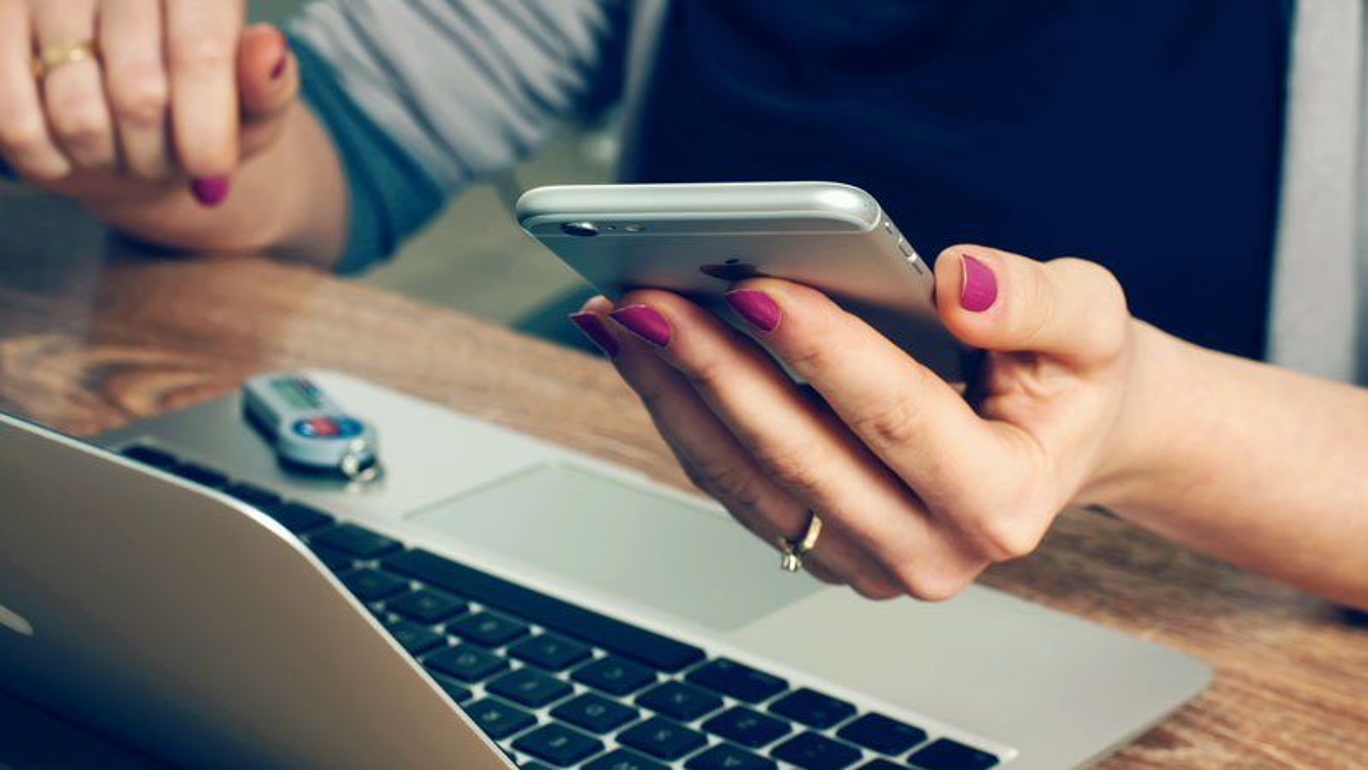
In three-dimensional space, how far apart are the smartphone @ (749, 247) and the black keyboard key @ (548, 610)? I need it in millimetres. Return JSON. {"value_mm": 116}
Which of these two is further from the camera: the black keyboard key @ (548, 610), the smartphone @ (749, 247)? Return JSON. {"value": "black keyboard key"}
